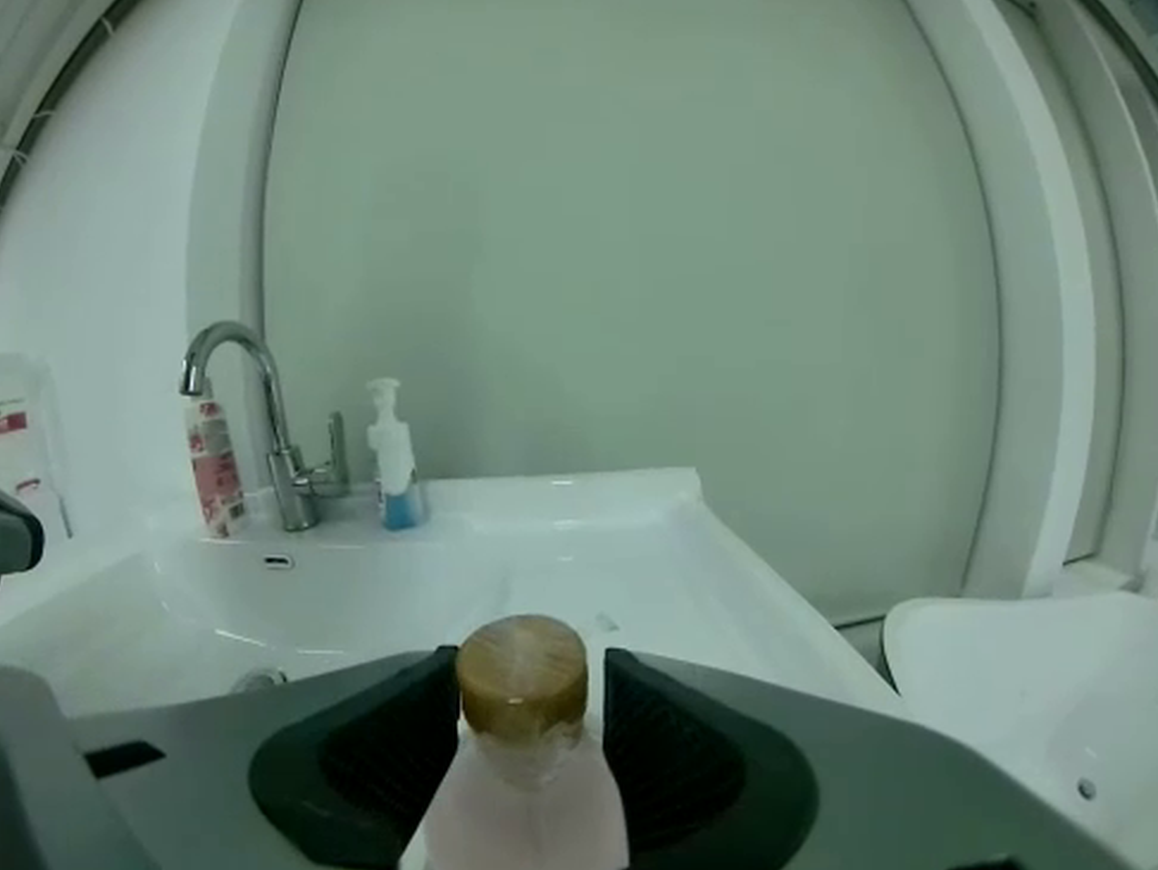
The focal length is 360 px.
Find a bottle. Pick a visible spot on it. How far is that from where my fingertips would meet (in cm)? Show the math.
Where the fingertips would meet: pixel (504, 639), depth: about 10.7 cm
Bottle: pixel (399, 494), depth: about 37.7 cm
Forward = object depth - fingertip depth = 37.7 - 10.7 = 27.0 cm
Right of the fingertips: about -13.2 cm
Down from the fingertips: about -2.7 cm
Straight-line distance = sqrt(forward^2 + right^2 + down^2) = sqrt(27.0^2 + (-13.2)^2 + (-2.7)^2) = 30.2 cm
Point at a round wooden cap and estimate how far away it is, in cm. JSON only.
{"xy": [506, 699], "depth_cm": 7.9}
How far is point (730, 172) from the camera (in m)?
0.433
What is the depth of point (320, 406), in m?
0.609
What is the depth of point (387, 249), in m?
0.536
